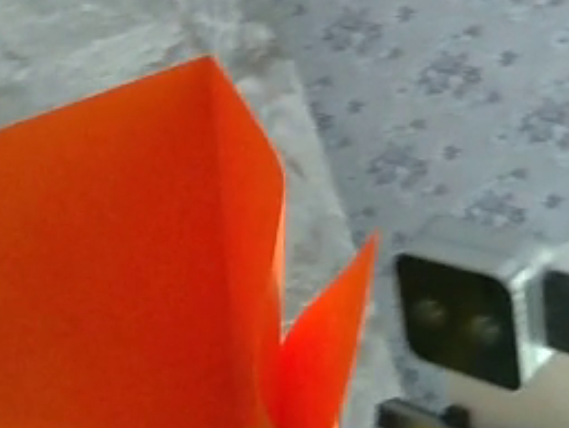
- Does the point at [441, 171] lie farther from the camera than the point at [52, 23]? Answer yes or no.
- Yes.
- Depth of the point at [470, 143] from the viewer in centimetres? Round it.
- 69 cm.
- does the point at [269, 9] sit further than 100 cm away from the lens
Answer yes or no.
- No.
